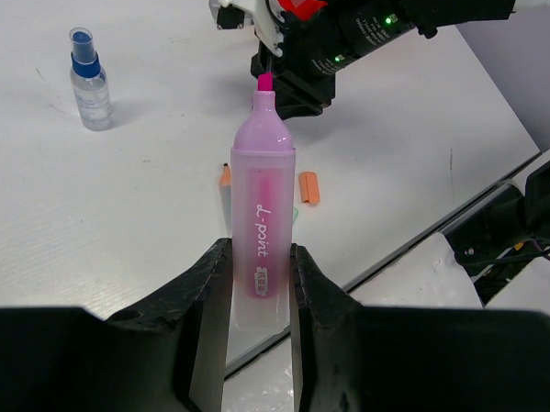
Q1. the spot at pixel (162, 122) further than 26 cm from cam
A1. Yes

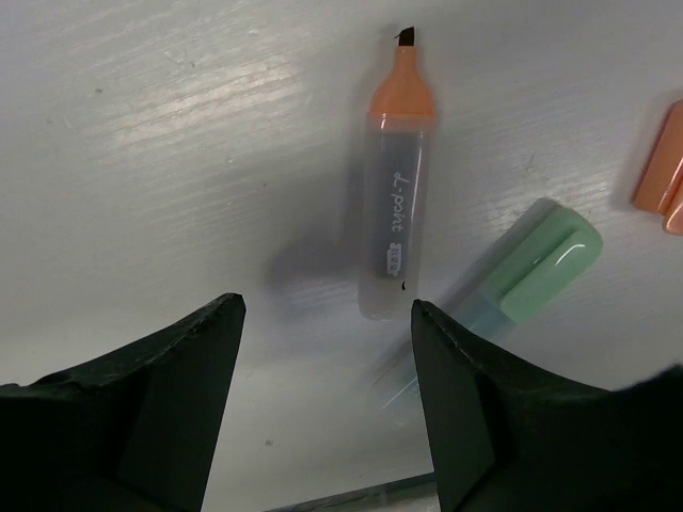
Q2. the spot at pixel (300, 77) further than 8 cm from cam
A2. Yes

